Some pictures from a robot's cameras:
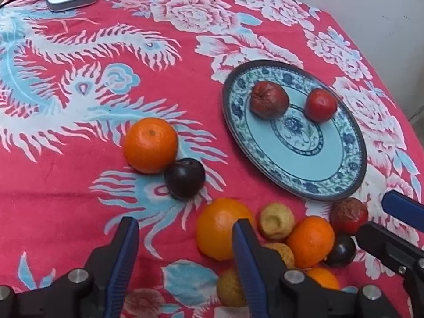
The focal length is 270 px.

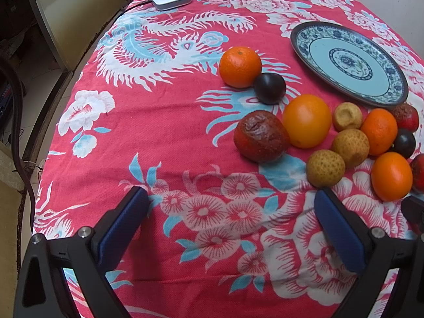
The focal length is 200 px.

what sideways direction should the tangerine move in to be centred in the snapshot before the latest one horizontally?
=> left
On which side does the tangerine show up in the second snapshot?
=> right
